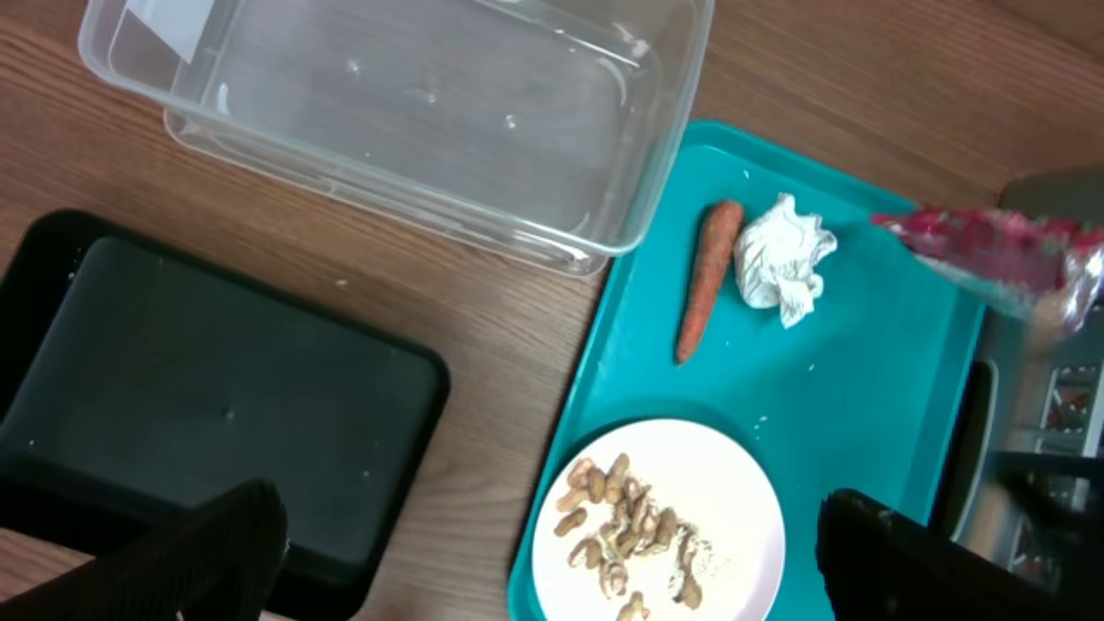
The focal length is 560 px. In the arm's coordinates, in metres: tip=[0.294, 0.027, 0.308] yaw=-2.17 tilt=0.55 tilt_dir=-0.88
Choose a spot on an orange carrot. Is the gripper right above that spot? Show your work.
Orange carrot: at (727, 214)
Spot straight below the gripper: (477, 387)
Gap right in the image: about 0.177 m
Gap up in the image: about 0.128 m
Image right, in the arm's axes = (cos(yaw), sin(yaw)) = (cos(-2.17), sin(-2.17)) = (-0.564, -0.826)
Image up, in the arm's axes = (-sin(yaw), cos(yaw)) = (0.826, -0.564)
Move = gap right * image right + gap up * image up = 0.177 * (-0.564, -0.826) + 0.128 * (0.826, -0.564) = (0.006, -0.218) m
Target = tip + move = (0.294, 0.027) + (0.006, -0.218) = (0.300, -0.191) m
Distance to move = sqrt(0.006^2 + (-0.218)^2) = 0.218 m
Lined up (within 0.02 m)? 0.218 >= 0.02, so no
